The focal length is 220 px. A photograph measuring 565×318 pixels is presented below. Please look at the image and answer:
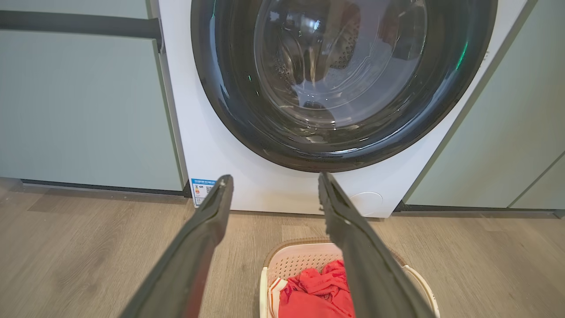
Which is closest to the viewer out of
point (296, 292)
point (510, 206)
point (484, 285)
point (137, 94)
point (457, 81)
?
point (457, 81)

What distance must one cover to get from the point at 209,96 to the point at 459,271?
0.80 meters

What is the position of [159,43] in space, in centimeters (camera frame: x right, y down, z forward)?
(-20.7, -18.5, 35.9)

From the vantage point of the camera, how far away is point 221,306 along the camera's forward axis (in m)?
0.46

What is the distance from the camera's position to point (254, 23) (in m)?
0.35

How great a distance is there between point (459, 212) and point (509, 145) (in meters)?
0.35

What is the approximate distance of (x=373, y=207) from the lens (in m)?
0.64

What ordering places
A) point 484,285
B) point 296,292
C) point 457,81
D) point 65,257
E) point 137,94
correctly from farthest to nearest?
point 484,285
point 65,257
point 296,292
point 137,94
point 457,81

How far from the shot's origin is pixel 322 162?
0.48 meters

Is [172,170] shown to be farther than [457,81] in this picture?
Yes

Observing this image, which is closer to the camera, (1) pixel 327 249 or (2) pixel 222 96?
(2) pixel 222 96

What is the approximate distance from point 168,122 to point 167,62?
5.11 inches

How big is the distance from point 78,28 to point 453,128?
0.77m

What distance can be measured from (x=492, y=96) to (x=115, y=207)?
1004 millimetres

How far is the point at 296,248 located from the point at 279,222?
20.6cm

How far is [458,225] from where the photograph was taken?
0.73 metres

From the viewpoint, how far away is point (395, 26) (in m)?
0.36

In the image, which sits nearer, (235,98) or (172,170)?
(235,98)

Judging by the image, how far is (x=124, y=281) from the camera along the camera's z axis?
47.7 cm

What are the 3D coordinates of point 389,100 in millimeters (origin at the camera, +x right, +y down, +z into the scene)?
(211, -102, 424)

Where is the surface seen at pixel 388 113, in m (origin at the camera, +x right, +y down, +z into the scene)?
(0.210, -0.077, 0.426)

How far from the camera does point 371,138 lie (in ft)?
1.48

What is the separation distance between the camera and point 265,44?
1.252ft
